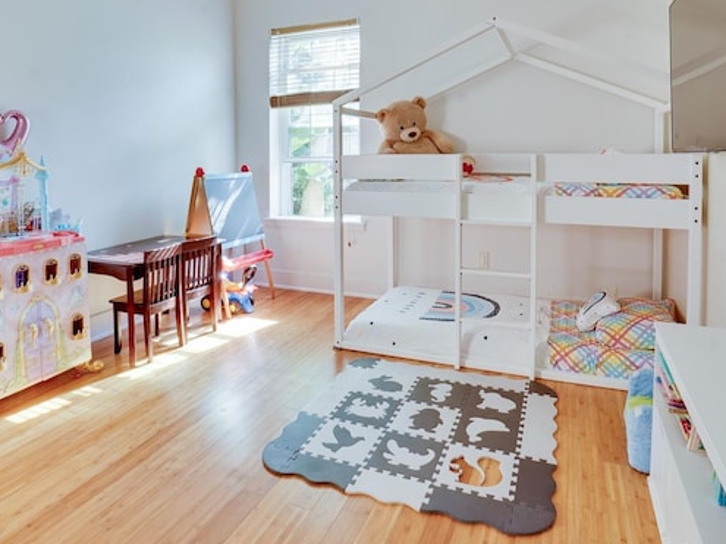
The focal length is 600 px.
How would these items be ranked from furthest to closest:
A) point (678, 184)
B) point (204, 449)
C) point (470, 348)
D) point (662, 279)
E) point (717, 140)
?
point (662, 279) → point (470, 348) → point (678, 184) → point (204, 449) → point (717, 140)

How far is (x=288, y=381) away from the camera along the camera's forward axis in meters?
3.08

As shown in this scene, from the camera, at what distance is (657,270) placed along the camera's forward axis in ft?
13.0

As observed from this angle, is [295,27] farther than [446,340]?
Yes

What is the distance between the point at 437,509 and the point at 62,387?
81.1 inches

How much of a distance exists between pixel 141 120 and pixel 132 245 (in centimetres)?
90

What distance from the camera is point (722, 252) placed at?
2507mm

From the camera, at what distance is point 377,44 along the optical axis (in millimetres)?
4559

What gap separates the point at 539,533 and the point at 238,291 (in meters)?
2.96

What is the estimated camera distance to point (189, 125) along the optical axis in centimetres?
456

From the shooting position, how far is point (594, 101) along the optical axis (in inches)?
158

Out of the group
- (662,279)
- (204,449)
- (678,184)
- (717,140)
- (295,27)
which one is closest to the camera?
(717,140)

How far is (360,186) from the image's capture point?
11.4 ft

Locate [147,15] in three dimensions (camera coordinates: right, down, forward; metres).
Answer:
(-1.49, -1.77, 4.05)

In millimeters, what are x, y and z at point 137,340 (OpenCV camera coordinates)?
(-1427, 435, 3711)

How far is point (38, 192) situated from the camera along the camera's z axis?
3015 mm

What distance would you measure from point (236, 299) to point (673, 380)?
321 cm

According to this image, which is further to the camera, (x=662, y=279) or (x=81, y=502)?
(x=662, y=279)

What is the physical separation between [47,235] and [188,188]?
5.65 ft

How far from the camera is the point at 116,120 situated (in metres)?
3.84

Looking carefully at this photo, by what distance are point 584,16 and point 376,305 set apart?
2339mm

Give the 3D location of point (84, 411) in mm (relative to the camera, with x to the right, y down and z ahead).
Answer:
(-1298, 648, 2727)

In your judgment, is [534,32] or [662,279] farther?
[662,279]
